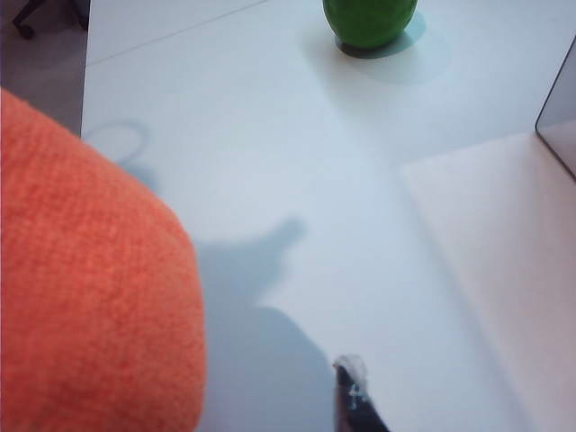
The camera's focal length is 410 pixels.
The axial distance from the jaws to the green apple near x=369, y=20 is 305 mm.
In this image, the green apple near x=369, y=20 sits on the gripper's right.
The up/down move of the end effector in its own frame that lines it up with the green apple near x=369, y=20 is 42 mm up.
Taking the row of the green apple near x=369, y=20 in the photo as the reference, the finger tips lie below it.
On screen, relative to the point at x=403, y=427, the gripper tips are higher.
